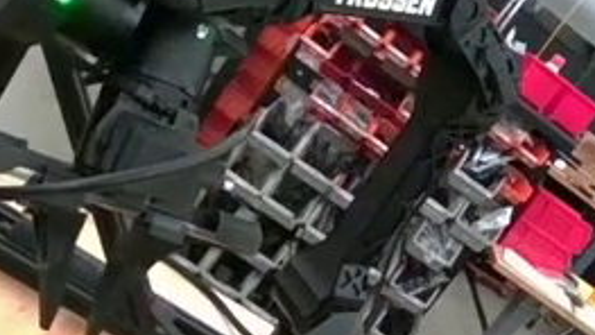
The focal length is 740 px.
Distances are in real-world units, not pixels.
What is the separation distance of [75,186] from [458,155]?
1.140 feet

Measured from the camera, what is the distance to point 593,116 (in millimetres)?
2110

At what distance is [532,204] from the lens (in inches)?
90.10

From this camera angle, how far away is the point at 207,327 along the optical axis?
0.754 meters

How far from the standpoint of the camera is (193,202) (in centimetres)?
45.9

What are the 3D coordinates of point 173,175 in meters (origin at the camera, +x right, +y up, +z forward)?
(-0.068, -0.005, 0.437)

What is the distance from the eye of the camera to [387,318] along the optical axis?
229.9 cm

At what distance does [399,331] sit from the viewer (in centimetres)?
230.4

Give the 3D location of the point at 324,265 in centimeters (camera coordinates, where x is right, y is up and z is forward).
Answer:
(2.7, -9.1, 67.5)

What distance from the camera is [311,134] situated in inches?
88.46

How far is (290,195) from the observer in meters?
2.294

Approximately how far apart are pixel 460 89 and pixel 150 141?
28.2 centimetres

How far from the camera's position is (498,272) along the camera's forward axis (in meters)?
2.212

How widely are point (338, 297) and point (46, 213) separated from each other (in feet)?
0.985

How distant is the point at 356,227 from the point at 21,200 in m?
0.314

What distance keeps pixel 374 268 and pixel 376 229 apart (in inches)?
1.79

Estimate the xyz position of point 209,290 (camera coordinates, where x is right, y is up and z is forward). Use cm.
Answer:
(-9.5, -13.8, 83.9)

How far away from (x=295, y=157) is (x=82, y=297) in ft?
5.221
